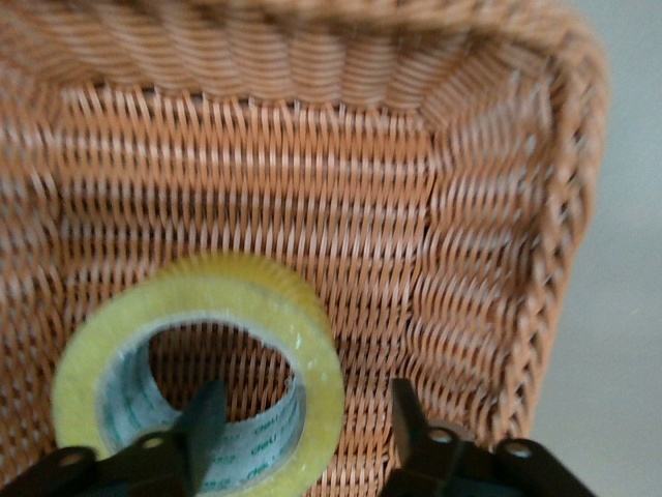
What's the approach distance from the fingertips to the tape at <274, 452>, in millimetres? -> Approx. 6 millimetres
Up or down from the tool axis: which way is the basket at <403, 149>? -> Up
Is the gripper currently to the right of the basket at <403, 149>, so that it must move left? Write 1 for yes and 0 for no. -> 0
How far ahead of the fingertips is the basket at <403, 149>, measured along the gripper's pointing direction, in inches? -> Approx. 1.1 inches
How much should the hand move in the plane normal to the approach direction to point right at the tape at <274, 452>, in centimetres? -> Left by 1.5 centimetres / down by 2.9 centimetres
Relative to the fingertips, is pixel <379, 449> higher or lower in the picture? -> Lower
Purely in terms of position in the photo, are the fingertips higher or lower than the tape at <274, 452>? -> Higher
